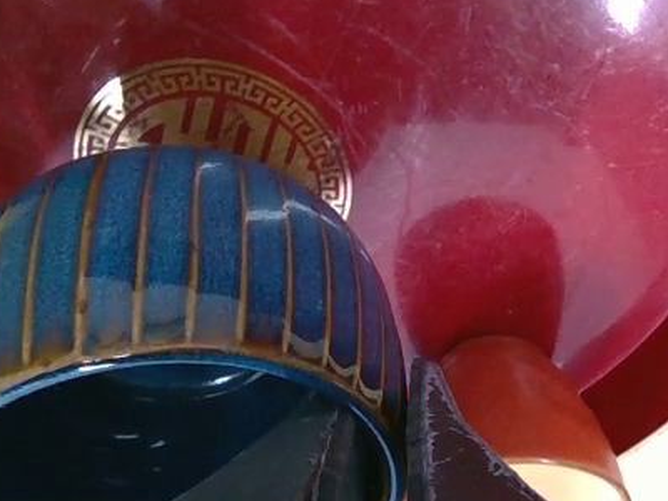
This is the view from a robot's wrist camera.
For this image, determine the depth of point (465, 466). About 8.7 cm.
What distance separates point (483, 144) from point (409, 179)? About 2.1 cm.
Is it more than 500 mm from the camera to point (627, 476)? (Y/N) N.
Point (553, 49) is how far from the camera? About 16.0 cm.
